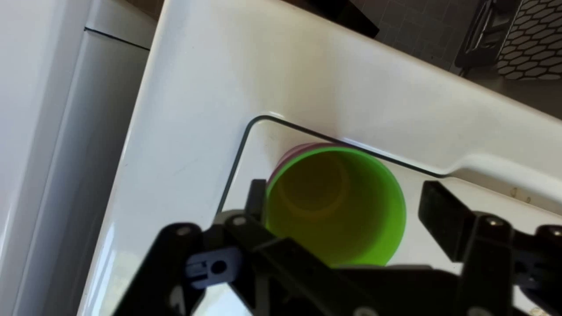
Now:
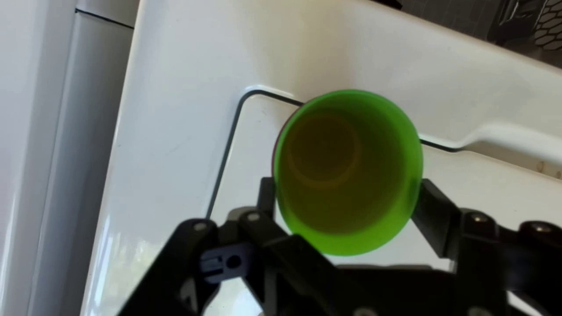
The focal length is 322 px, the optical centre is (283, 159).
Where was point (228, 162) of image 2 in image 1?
[233, 183]
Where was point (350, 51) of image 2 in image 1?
[353, 84]
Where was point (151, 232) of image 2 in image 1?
hidden
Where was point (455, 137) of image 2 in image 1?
[443, 165]
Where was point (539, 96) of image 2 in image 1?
[514, 131]
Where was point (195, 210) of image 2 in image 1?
hidden
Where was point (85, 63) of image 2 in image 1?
[88, 79]
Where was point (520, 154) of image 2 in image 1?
[497, 181]
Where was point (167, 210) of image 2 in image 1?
hidden
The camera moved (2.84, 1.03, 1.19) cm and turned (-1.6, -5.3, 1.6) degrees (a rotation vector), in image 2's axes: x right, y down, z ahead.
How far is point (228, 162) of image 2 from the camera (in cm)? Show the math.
In image 1: (233, 183)
Lens distortion: small
Corrected for the turn = (233, 183) rotated by (1.6, 5.3, -1.6) degrees = (264, 175)
Parallax in x = 264 - 228 = 36 px
Pixels from centre = 264 - 283 = -19 px
Depth = (focal length * move right - pixels from centre * move ahead) / parallax = (322 * 2.84 - (-19) * 1.19) / 36 = (914.48 - (-22.61)) / 36 = 937.09 / 36 = 26.0 cm
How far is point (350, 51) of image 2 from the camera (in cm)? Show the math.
In image 1: (353, 84)
Lens distortion: small
Corrected for the turn = (353, 84) rotated by (1.6, 5.3, -1.6) degrees = (383, 70)
Parallax in x = 383 - 350 = 33 px
Pixels from centre = 383 - 283 = 100 px
Depth = (focal length * move right - pixels from centre * move ahead) / parallax = (322 * 2.84 - 100 * 1.19) / 33 = (914.48 - 119) / 33 = 795.48 / 33 = 24.1 cm
